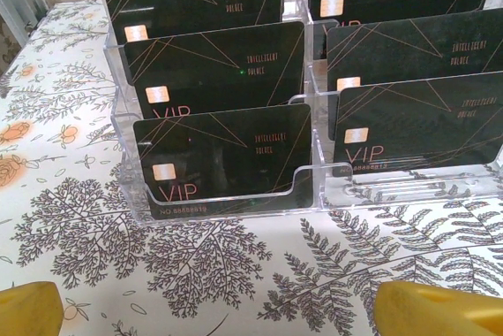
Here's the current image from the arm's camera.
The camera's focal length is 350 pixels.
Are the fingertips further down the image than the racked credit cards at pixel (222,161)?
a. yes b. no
a.
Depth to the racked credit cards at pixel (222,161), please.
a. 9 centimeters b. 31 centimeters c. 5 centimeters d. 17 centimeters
d.
